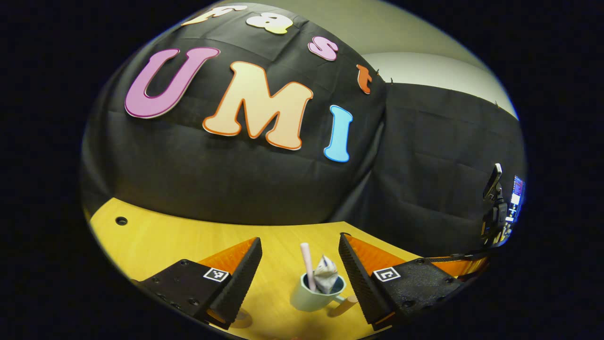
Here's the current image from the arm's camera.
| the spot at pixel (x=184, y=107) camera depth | 0.296 metres |
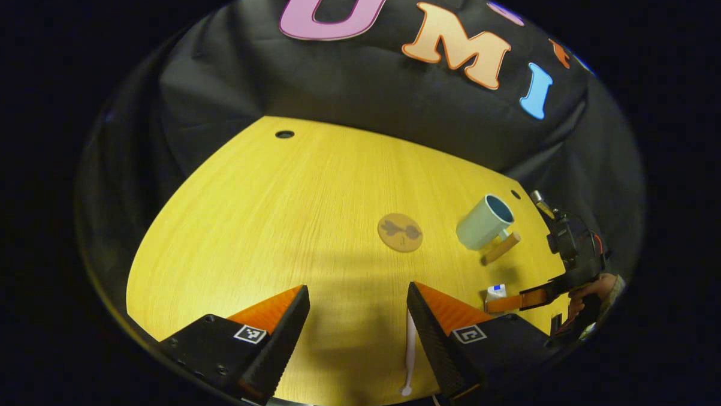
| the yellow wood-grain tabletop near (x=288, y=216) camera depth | 0.269 metres |
